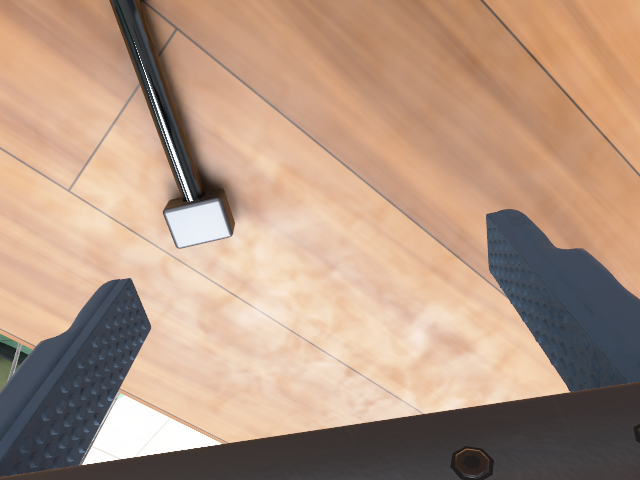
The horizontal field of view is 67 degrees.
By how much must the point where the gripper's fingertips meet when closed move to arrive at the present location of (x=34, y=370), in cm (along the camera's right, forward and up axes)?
(-6.4, -3.9, -2.0)

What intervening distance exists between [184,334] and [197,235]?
0.101m

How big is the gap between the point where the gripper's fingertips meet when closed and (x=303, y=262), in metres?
0.208

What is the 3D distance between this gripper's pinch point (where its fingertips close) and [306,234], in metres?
0.198

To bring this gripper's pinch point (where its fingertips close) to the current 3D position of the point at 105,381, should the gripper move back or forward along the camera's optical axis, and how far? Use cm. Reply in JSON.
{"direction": "back", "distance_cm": 2.6}

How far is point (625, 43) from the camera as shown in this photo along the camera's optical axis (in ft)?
1.016

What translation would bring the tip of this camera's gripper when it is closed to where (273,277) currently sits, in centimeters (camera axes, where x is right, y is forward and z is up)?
(-3.2, 21.1, -1.8)

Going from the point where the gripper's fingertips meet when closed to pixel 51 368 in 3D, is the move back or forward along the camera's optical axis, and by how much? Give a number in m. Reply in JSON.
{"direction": "back", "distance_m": 0.039}

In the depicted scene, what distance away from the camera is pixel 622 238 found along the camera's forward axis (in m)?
0.373

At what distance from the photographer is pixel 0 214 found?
1.066 feet

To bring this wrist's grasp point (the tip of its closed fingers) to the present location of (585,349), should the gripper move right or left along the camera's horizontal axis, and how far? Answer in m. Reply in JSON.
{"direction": "right", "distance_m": 0.053}

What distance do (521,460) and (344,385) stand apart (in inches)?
14.73

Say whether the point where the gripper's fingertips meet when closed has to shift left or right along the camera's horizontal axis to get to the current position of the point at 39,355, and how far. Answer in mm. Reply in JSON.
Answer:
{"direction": "left", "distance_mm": 66}

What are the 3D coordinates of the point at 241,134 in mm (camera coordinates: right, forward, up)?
(-51, 315, 69)

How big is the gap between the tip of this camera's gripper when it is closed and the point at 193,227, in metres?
0.184

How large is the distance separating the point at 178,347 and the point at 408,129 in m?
0.243

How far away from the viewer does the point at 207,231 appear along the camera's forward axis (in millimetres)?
319

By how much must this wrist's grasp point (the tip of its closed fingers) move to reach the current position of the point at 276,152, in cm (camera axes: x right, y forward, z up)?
(-2.6, 17.0, 6.9)

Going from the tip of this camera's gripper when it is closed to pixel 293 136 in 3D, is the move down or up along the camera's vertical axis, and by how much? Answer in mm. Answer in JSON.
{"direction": "up", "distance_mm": 79}

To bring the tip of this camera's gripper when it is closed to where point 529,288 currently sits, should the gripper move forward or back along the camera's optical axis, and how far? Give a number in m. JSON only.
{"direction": "back", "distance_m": 0.038}
